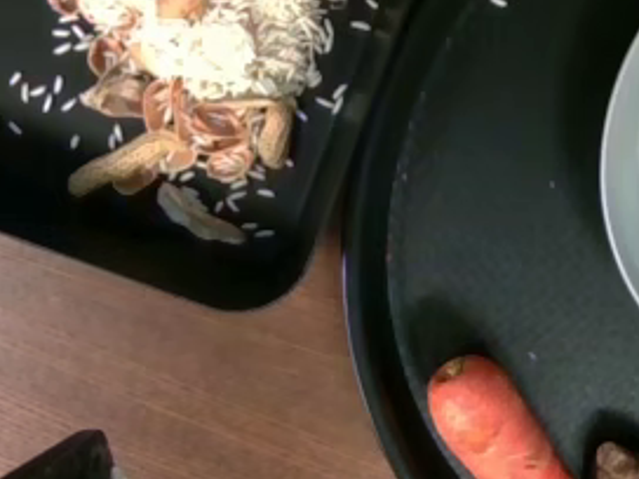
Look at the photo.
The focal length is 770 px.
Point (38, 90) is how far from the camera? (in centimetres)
28.7
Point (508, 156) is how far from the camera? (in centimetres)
27.5
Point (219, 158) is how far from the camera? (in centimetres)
28.3
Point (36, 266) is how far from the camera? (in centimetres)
30.6
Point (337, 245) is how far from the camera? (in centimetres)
29.4
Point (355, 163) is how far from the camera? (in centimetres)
27.0
